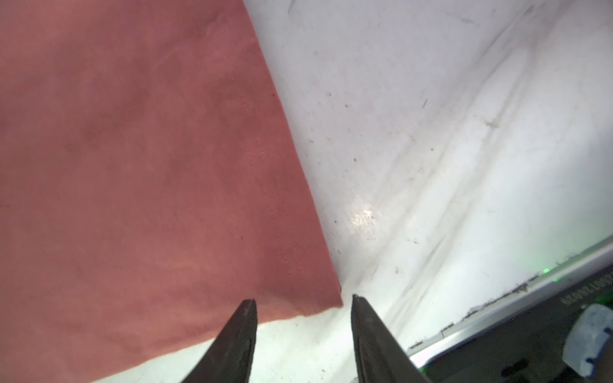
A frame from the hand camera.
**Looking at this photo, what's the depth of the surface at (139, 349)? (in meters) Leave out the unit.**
0.122

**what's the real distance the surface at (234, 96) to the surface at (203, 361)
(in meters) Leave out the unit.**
0.095

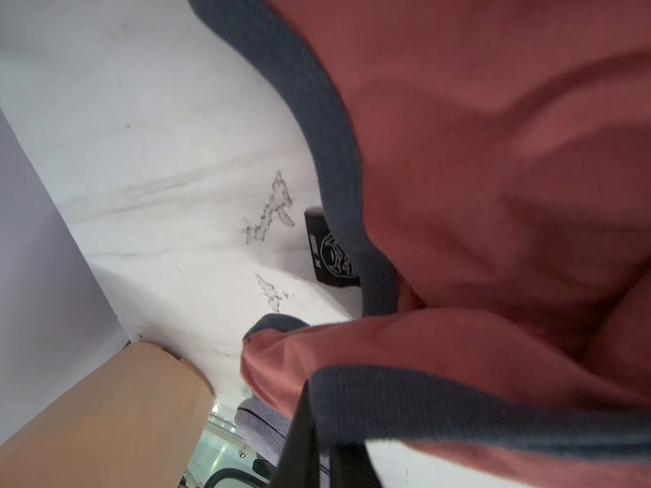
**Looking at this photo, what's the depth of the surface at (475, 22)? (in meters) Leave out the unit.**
0.064

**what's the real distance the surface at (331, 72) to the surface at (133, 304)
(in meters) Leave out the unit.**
0.258

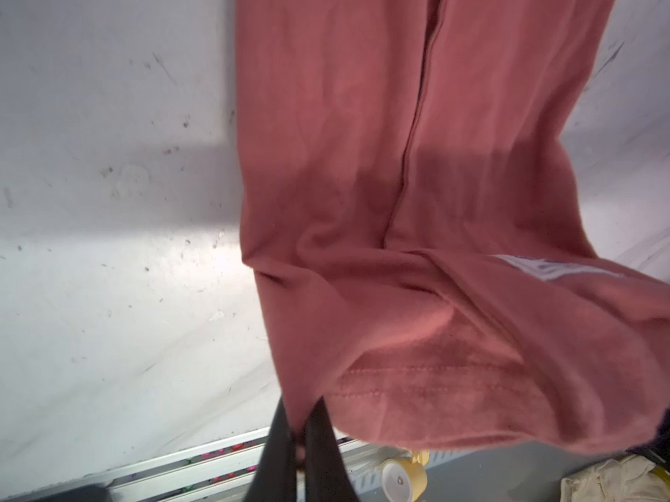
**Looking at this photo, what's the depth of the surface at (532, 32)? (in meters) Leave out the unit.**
0.156

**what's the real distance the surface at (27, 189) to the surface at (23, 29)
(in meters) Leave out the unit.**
0.054

